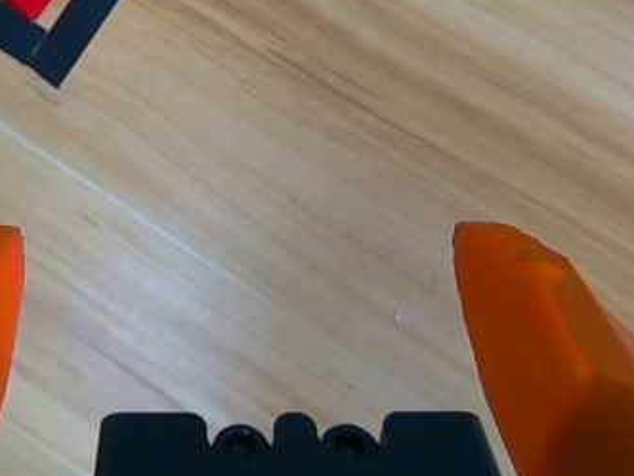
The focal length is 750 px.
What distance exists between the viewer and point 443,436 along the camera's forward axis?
8.4 centimetres

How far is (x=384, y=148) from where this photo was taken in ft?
1.127

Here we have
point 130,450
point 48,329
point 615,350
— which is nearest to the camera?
point 130,450

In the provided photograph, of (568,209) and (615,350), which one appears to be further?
(568,209)

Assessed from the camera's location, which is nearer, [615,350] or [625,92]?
[615,350]

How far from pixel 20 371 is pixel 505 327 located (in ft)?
0.862

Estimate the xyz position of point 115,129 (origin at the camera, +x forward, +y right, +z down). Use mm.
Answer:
(336, -93, -50)

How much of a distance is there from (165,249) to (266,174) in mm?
57

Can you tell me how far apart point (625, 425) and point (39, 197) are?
0.936 feet

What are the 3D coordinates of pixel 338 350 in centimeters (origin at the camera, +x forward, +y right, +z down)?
(33.9, 0.9, 5.0)

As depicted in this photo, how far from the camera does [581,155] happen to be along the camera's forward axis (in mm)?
349

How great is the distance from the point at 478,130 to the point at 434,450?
0.917ft

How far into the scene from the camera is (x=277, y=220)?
33.9cm

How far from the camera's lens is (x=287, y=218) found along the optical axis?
340 mm

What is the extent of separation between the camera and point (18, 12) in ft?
1.083

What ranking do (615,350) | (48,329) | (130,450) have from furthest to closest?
(48,329)
(615,350)
(130,450)

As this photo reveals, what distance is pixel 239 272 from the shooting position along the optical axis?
0.337 m

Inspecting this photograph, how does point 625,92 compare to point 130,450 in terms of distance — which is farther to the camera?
point 625,92

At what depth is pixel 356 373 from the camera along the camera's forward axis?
339 mm

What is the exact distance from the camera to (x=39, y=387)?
0.330 metres

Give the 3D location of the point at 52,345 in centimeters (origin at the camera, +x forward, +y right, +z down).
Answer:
(33.1, -12.0, 4.9)

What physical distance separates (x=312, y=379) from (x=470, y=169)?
0.117 metres

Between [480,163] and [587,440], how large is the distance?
24.4 centimetres
